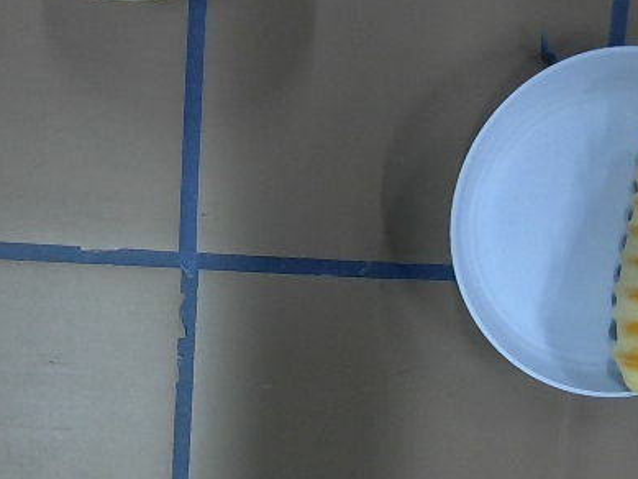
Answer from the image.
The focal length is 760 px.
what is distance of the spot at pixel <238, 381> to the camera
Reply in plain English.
The estimated depth of the spot at pixel <238, 381> from the camera is 454 millimeters.
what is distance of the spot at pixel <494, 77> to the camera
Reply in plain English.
The estimated depth of the spot at pixel <494, 77> from the camera is 453 millimeters.
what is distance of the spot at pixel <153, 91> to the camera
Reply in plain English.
The estimated depth of the spot at pixel <153, 91> from the camera is 436 millimeters.
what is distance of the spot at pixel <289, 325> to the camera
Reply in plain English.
The estimated depth of the spot at pixel <289, 325> from the camera is 454 millimeters.
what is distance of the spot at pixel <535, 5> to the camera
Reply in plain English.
The estimated depth of the spot at pixel <535, 5> from the camera is 451 millimeters.
